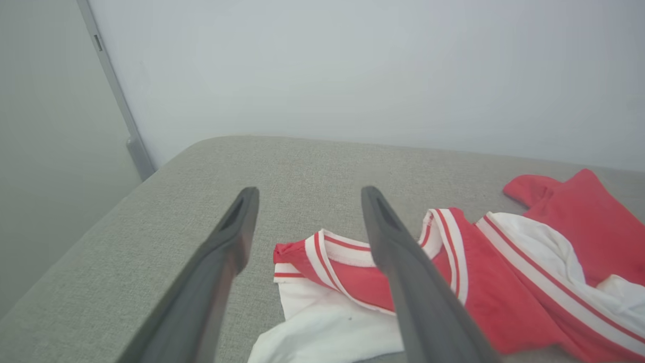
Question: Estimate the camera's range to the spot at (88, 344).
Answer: It's roughly 20.5 centimetres from the lens.

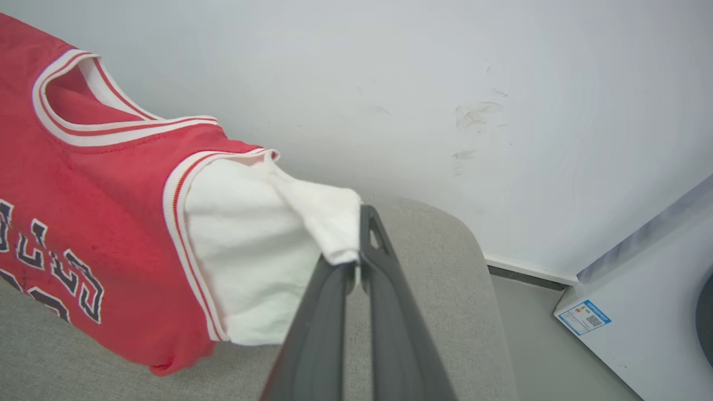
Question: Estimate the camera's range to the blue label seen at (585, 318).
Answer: It's roughly 69.1 centimetres from the lens.

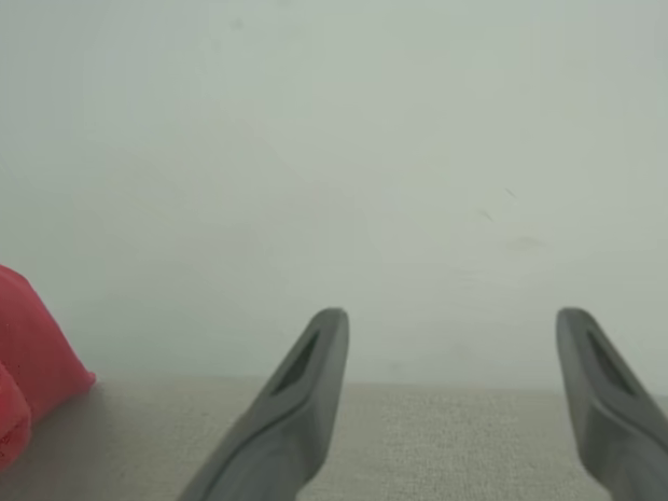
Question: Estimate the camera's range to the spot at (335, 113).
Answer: It's roughly 52.7 centimetres from the lens.

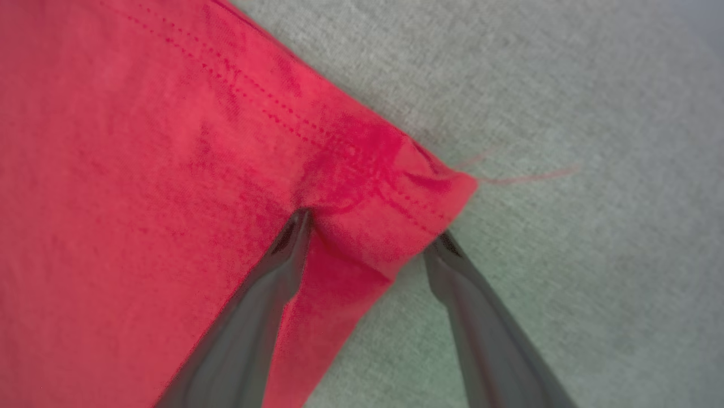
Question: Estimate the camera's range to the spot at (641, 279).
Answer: It's roughly 9.3 centimetres from the lens.

